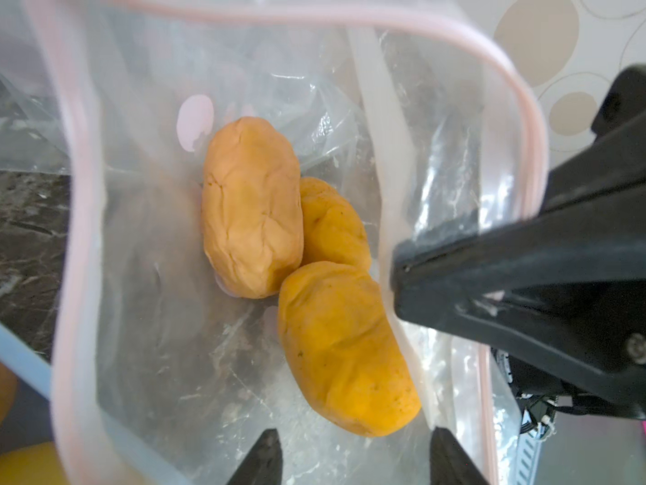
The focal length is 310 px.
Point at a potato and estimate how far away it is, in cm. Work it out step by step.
Location: (252, 210)
Opposite edges: (201, 210), (300, 205)
Size in pixels = sqrt((300 - 201)^2 + (210 - 205)^2) = 99 px
Real size ≈ 4.4 cm
Distance from the camera = focal length * real size / size in pixels = 310 * 4.4 / 99 = 13.8 cm
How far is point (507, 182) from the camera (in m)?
0.063
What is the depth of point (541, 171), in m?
0.060
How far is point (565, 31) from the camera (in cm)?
39.4
